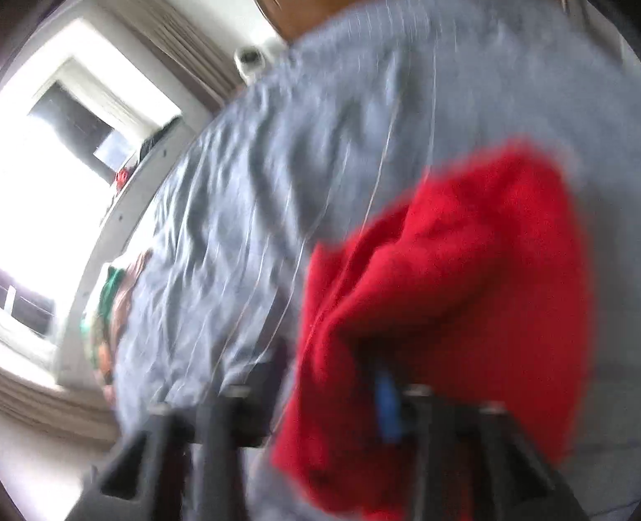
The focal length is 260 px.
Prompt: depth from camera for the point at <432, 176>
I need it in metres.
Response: ~0.226 metres

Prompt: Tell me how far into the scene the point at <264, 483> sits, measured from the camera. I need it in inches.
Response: ~5.9 inches

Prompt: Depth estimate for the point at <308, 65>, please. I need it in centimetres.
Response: ~69.6 centimetres

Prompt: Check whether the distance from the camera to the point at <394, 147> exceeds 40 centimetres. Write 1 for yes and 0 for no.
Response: 0

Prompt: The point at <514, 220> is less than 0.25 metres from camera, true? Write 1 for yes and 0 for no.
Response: 1

